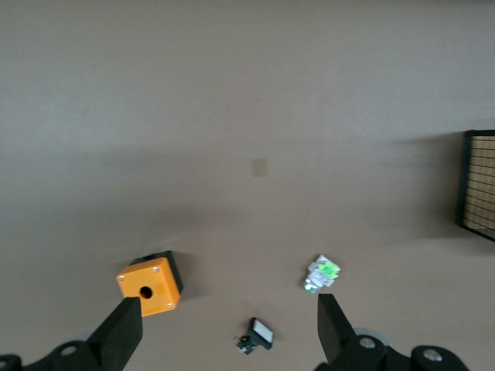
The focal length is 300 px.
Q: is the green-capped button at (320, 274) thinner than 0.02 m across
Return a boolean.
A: false
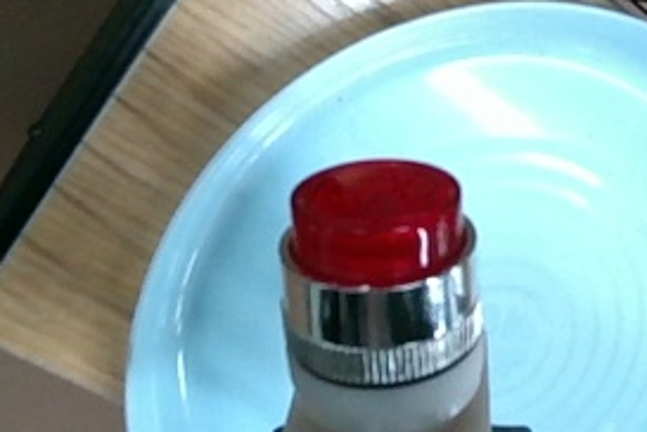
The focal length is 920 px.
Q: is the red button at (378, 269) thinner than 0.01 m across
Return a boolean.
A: false
